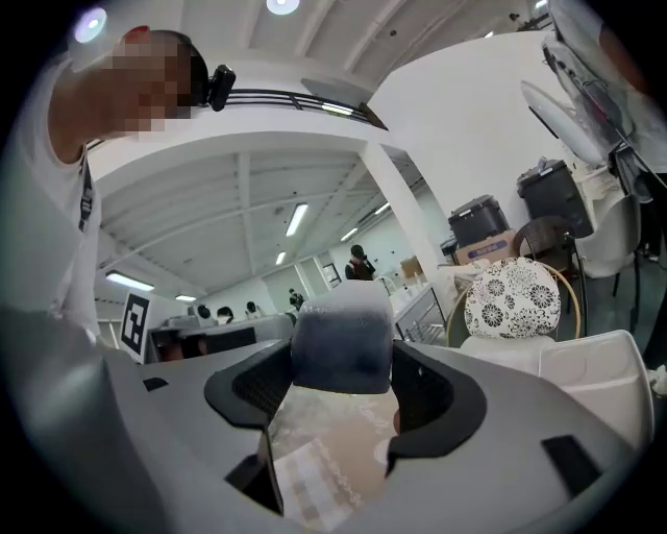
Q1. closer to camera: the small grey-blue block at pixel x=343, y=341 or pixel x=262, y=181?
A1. The small grey-blue block at pixel x=343, y=341.

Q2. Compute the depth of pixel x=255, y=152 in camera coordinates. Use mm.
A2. 1355 mm.

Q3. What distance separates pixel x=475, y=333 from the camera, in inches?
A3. 20.2 in.

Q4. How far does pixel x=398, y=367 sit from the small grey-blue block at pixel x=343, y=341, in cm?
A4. 4.0 cm.

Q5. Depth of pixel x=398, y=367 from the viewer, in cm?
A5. 8.6 cm.

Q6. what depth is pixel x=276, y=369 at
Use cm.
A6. 8.0 cm.

